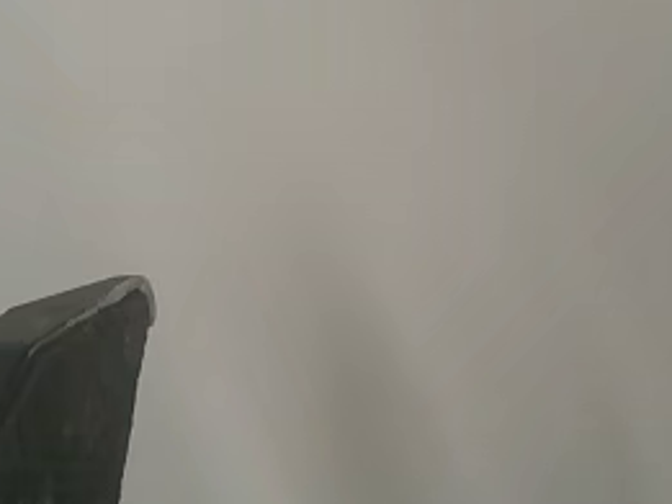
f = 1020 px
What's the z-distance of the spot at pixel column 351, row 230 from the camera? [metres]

~0.159 m

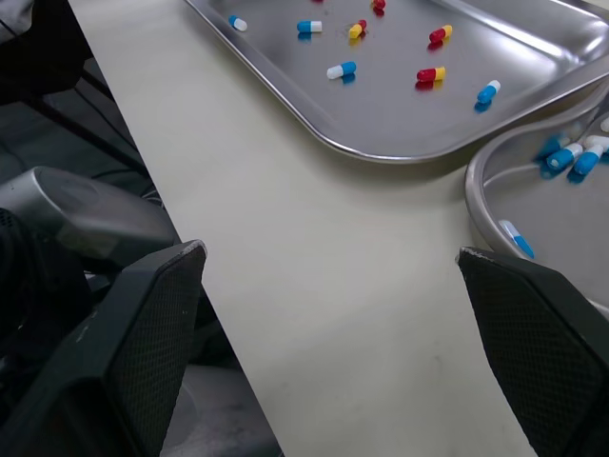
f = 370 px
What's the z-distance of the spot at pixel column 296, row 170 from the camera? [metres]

~0.196 m

